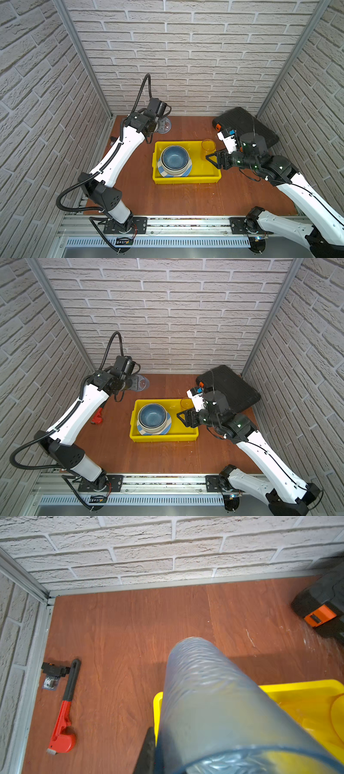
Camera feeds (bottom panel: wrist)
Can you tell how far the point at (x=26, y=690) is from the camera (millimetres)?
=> 408 millimetres
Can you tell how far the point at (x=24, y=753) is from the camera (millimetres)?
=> 354 millimetres
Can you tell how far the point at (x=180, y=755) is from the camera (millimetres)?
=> 62 millimetres
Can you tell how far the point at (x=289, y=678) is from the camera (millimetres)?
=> 413 millimetres
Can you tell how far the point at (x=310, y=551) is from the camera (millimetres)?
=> 464 millimetres
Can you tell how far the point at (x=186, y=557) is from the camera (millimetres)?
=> 445 millimetres
